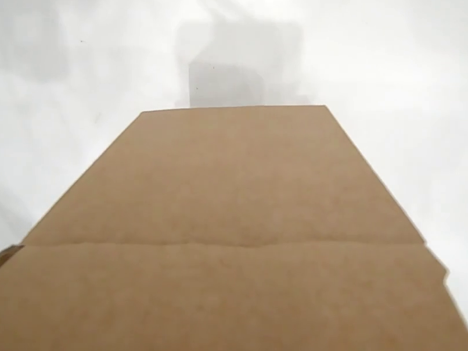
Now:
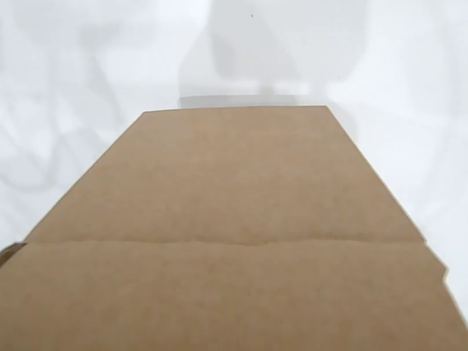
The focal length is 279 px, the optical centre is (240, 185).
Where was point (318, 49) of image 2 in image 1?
out of view
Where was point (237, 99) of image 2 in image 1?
[268, 18]
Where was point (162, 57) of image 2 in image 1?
out of view
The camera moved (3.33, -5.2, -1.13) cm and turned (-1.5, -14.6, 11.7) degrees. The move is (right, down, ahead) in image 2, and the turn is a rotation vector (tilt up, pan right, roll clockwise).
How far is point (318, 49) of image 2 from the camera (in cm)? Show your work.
Same point in image 1: out of view, so can't triangulate
Depth ≈ 12.7 cm
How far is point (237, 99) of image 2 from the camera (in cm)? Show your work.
Same point in image 1: (268, 18)
Lens distortion: too large to triangulate
Depth ≈ 14.7 cm
